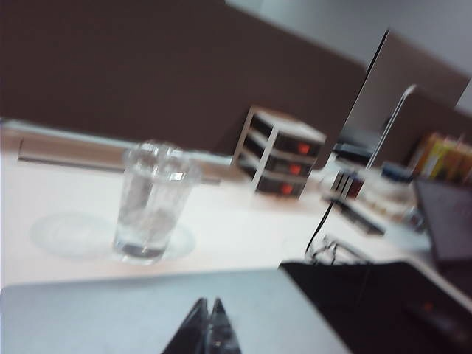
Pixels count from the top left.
Would the cup located at 161,177 lead if the laptop located at 445,203 and the cup located at 161,177 got reeled in toward the camera together?
Yes.

Would 'it's to the right of the laptop located at 445,203' be a correct hint for locating the cup located at 161,177 in this photo?
No.

Which direction, left or right, must x grow across the image so that the laptop located at 445,203 gets a smaller x than the cup located at 161,177?
Left.

